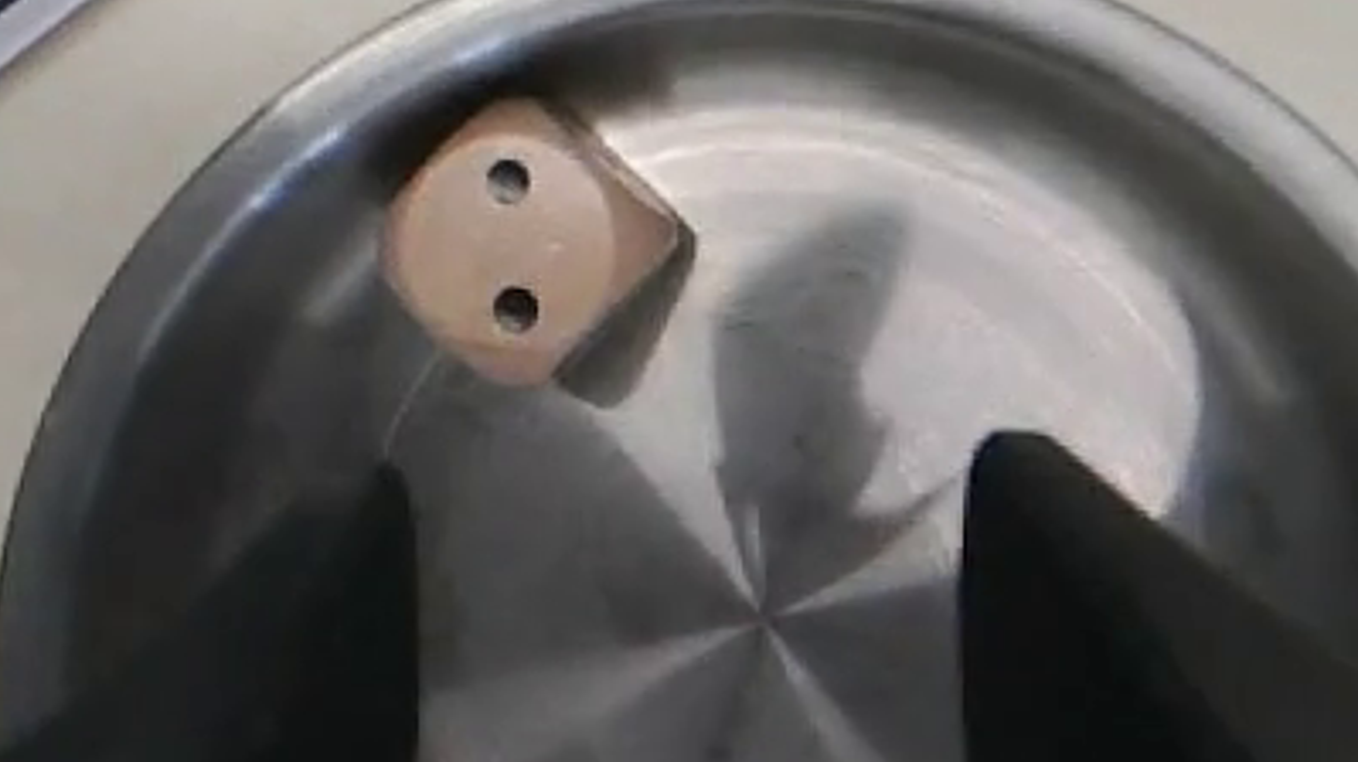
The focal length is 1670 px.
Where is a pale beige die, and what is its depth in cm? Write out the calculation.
Location: (522, 239)
Edges: (429, 329), (607, 151)
Apparent size = sqrt((607 - 429)^2 + (329 - 151)^2) = 252 px
True size: about 3.1 cm
Depth = focal length * true size / apparent size = 1670 * 3.1 / 252 = 20.5 cm
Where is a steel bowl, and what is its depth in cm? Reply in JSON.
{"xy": [981, 205], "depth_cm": 22.3}
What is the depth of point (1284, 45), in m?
0.221
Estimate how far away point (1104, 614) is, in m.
0.095
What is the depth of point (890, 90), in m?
0.222
